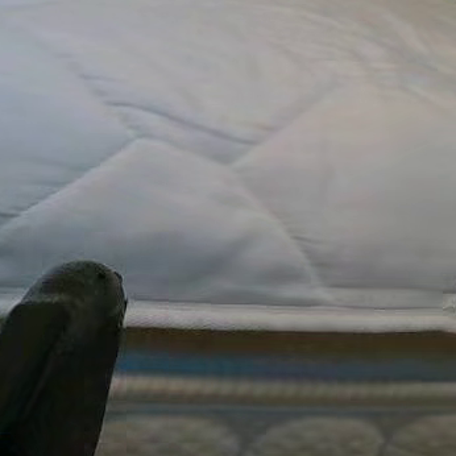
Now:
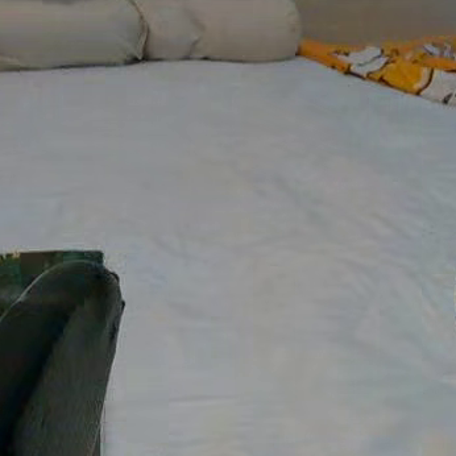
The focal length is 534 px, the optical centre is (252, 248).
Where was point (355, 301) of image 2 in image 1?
[350, 24]
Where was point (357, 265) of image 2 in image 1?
[357, 15]
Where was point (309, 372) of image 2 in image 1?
[297, 30]
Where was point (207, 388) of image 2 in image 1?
[201, 10]
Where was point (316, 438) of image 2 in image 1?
[296, 48]
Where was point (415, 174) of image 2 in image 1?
[425, 10]
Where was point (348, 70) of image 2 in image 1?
out of view
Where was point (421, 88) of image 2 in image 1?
out of view
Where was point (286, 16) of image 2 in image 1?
out of view
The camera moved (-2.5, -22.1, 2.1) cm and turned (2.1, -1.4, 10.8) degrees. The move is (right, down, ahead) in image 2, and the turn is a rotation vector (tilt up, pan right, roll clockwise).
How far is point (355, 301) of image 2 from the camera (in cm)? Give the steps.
In image 1: (350, 24)
Lens distortion: small
Corrected for the turn = (350, 24) rotated by (-2.1, 1.4, -10.8) degrees = (320, 30)
Shift in y = 30 - 301 = -271 px
Pixels from centre = 30 - 248 = -218 px
Depth = (focal length * move down - pixels from centre * move ahead) / shift = (534 * (-22.1) - (-218) * 2.1) / (-271) = (-11801.4 - (-457.8)) / (-271) = -11343.6 / (-271) = 41.9 cm
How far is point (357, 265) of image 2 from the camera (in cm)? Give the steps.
In image 1: (357, 15)
Lens distortion: small
Corrected for the turn = (357, 15) rotated by (-2.1, 1.4, -10.8) degrees = (326, 20)
Shift in y = 20 - 265 = -245 px
Pixels from centre = 20 - 248 = -228 px
Depth = (focal length * move down - pixels from centre * move ahead) / shift = (534 * (-22.1) - (-228) * 2.1) / (-245) = (-11801.4 - (-478.8)) / (-245) = -11322.6 / (-245) = 46.2 cm
